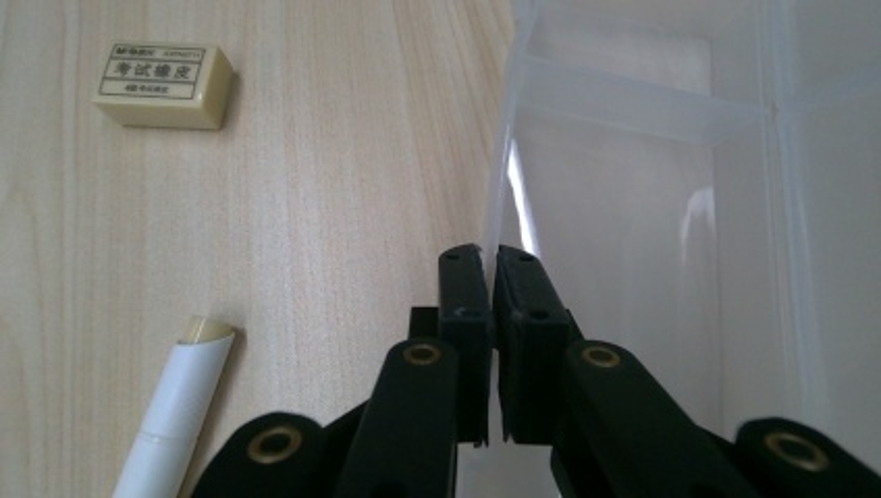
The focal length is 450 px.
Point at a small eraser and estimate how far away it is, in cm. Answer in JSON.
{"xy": [163, 88], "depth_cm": 12.9}
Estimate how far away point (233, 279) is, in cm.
12.6
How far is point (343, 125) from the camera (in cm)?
14.0
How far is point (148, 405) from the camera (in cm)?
10.8
